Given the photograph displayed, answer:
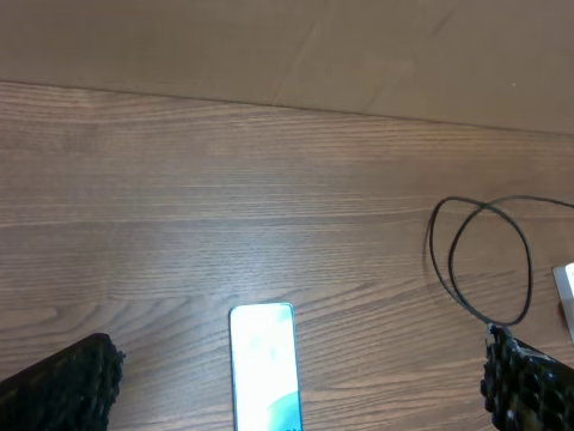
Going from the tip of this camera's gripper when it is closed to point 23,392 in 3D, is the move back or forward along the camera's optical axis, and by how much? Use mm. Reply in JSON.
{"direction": "back", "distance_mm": 26}

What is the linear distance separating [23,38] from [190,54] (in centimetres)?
16.1

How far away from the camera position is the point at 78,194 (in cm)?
44.5

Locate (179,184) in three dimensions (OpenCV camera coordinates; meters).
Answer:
(-0.130, -0.037, 0.483)

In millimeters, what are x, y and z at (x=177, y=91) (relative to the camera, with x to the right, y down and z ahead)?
(-139, -158, 504)

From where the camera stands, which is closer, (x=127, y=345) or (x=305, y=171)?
(x=127, y=345)

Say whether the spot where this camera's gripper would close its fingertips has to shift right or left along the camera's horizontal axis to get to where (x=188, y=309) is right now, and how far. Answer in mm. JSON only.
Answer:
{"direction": "left", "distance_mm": 115}

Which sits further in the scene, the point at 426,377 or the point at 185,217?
the point at 426,377

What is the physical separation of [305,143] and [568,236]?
517mm

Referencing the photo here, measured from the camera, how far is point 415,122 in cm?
63.2

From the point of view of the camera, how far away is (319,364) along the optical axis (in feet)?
1.55

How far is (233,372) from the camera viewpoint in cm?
43.8

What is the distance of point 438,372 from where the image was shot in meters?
0.52

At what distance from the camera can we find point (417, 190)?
1.950 feet

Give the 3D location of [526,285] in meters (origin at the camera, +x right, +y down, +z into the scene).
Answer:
(0.392, 0.114, 0.611)

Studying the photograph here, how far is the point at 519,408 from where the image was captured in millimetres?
80

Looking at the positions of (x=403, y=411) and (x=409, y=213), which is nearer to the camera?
(x=403, y=411)

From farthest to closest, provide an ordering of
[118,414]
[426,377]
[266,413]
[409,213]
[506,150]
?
[506,150] → [409,213] → [426,377] → [266,413] → [118,414]

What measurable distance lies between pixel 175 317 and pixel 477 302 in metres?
0.43

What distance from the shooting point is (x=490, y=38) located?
45.9 centimetres

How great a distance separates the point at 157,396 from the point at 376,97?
47.3 cm

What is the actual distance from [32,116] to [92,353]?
462 millimetres

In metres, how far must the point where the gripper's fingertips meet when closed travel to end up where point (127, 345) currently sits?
0.38

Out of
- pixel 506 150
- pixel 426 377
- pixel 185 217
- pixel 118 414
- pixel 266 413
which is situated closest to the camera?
pixel 118 414

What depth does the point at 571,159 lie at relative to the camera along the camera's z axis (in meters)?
0.73

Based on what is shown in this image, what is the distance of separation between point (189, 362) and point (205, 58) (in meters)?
0.34

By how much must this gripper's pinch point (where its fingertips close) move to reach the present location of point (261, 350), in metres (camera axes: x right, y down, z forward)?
(-0.033, 0.122, 0.355)
